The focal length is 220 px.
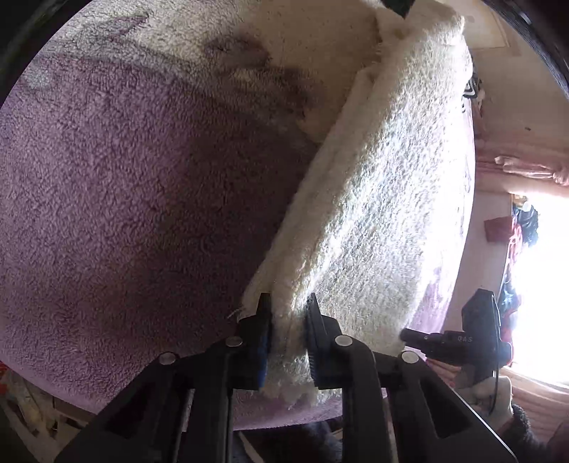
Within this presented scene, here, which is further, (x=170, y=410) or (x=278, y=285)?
(x=278, y=285)

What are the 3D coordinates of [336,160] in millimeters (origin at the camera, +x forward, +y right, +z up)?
(103, 27, 41)

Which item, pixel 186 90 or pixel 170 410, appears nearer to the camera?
pixel 170 410

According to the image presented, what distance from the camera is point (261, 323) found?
85 millimetres

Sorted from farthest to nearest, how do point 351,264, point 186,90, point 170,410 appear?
point 351,264 → point 186,90 → point 170,410

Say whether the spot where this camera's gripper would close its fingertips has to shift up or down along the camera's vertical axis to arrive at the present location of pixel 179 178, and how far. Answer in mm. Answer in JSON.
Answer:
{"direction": "up", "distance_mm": 66}

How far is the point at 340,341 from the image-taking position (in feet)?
0.245

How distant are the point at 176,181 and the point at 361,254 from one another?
11.4cm

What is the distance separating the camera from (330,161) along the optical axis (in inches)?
4.19

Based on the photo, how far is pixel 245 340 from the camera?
2.96 inches

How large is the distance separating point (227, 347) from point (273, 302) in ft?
0.112

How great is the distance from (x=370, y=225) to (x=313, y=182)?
4.6cm

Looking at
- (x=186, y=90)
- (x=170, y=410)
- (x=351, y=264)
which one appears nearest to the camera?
(x=170, y=410)

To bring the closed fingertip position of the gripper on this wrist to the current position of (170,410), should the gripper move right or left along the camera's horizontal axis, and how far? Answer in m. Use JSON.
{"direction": "left", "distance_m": 0.036}

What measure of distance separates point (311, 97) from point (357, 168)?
6.2 cm

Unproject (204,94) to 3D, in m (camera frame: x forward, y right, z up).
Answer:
(0.092, -0.043, 0.079)

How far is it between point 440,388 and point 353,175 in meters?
0.099

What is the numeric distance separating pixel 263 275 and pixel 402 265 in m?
0.124

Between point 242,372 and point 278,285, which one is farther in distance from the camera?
point 278,285

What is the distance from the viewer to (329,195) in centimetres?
10.0

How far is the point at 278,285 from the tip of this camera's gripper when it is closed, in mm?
33

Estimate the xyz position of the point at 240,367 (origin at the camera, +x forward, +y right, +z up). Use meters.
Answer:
(0.067, -0.015, -0.045)

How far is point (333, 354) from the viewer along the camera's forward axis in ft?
0.238

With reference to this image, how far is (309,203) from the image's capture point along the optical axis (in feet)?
0.348

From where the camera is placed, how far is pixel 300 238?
102 millimetres

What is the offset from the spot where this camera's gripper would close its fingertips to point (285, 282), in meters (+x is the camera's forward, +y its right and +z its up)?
(-0.031, 0.001, 0.016)

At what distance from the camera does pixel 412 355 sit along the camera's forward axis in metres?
0.063
